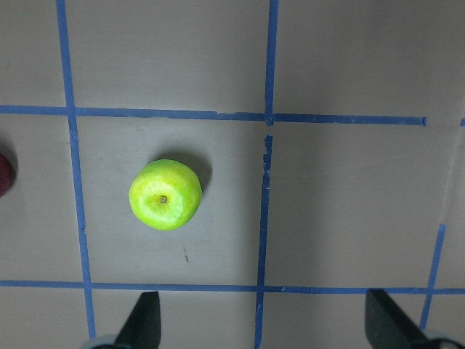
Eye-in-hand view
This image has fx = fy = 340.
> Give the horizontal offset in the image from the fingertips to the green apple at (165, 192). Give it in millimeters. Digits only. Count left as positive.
89
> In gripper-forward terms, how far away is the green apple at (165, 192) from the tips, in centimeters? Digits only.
20.9
